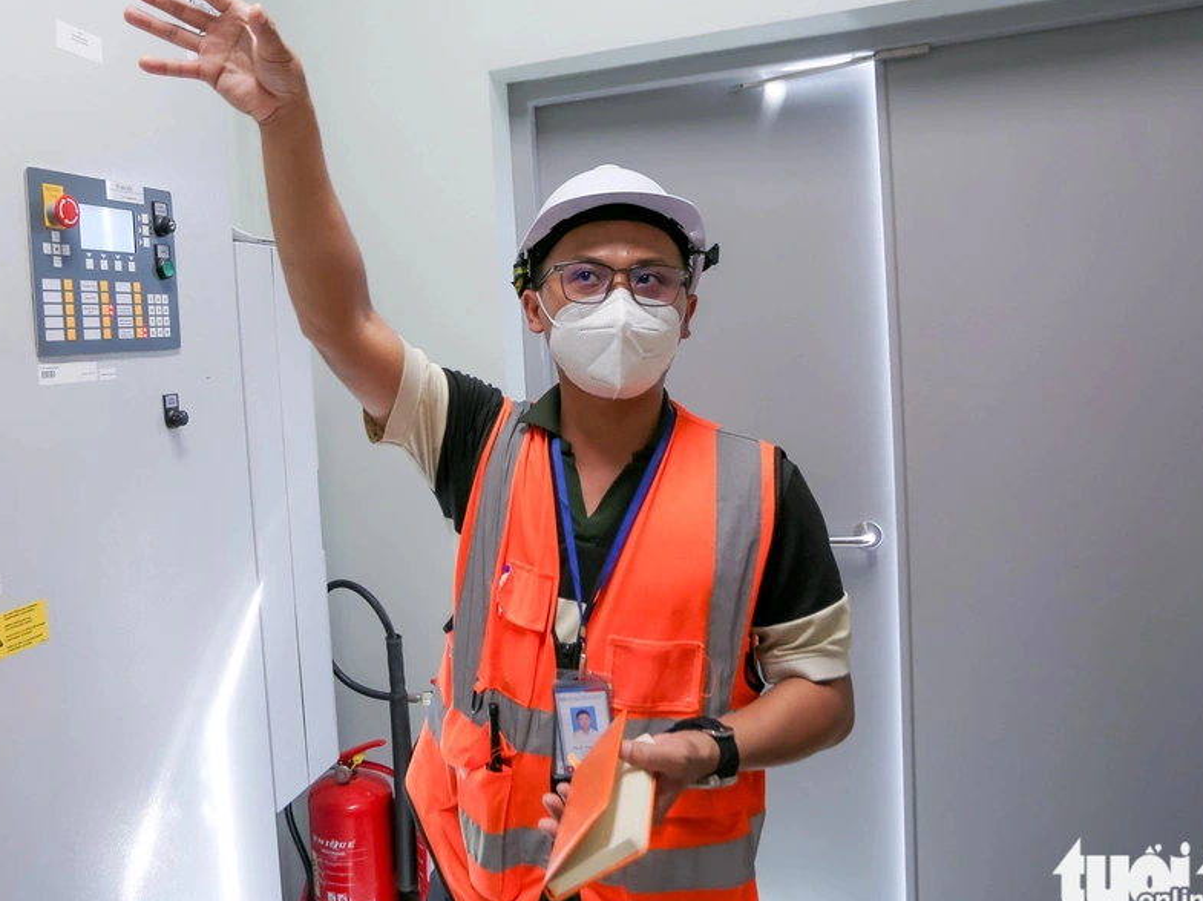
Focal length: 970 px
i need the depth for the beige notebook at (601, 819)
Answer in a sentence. The z-distance from the camera to the beige notebook at (601, 819) is 35.0 in.
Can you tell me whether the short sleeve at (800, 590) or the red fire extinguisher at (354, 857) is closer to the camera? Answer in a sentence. The short sleeve at (800, 590) and the red fire extinguisher at (354, 857) differ in depth, and the closer of them is the short sleeve.
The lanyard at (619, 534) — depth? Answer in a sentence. In camera coordinates, the lanyard at (619, 534) has a depth of 45.2 in.
